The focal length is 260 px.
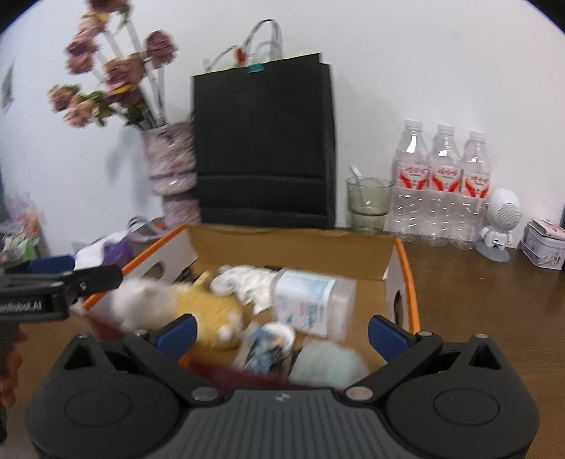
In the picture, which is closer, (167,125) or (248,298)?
(248,298)

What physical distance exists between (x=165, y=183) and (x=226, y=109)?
7.91 inches

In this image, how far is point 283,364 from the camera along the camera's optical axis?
0.750ft

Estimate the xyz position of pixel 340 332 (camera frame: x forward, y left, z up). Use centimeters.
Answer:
(25.7, -5.8, -7.9)

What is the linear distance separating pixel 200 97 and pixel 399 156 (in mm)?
374

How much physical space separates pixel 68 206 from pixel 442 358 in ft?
4.47

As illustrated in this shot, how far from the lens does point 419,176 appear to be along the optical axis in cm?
39.8

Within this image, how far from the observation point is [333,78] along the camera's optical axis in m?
0.41

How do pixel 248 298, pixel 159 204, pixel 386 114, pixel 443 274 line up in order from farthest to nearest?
pixel 159 204 > pixel 386 114 > pixel 443 274 > pixel 248 298

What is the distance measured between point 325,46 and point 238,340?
1.674 feet

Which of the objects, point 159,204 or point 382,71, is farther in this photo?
point 159,204

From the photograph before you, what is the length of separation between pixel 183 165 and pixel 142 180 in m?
0.28

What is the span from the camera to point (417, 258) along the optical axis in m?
0.42

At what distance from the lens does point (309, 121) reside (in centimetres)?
36.1

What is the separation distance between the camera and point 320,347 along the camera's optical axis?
0.20 metres

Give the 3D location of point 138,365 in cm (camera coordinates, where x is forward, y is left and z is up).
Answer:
(6.9, 4.6, -3.5)

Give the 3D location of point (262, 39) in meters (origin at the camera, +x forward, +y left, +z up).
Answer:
(0.399, 0.043, 0.437)

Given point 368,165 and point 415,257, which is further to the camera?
point 368,165

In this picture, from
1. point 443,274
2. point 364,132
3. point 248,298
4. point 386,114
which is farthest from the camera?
point 364,132

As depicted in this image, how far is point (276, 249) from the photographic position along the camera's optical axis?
385 mm

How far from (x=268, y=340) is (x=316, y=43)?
0.51m

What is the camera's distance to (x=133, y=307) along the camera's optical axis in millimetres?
203

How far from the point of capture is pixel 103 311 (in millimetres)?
248
